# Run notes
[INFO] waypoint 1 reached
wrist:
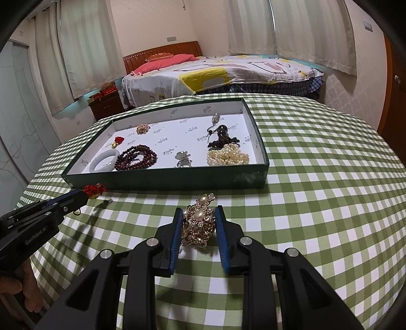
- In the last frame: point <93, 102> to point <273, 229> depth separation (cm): 148
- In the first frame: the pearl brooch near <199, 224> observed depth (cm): 12
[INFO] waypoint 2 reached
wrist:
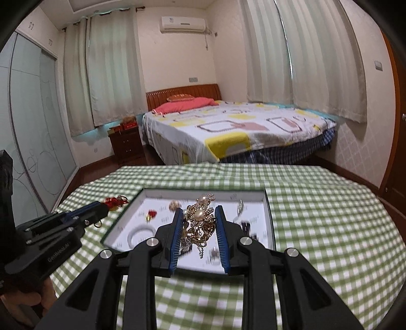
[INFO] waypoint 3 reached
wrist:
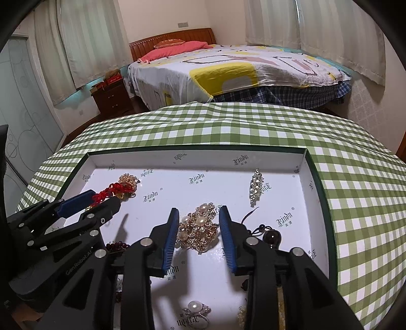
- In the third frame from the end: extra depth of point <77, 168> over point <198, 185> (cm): 7
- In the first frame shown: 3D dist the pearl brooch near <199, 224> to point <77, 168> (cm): 28
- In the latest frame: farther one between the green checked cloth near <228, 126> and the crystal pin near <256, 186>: green checked cloth
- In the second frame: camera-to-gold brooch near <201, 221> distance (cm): 13
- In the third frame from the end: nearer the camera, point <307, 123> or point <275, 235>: point <275, 235>
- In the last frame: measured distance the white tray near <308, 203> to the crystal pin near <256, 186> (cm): 6
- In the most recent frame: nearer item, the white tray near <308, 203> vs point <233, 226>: point <233, 226>
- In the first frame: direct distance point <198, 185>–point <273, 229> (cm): 9
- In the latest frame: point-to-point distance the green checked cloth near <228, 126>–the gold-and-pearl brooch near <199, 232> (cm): 16
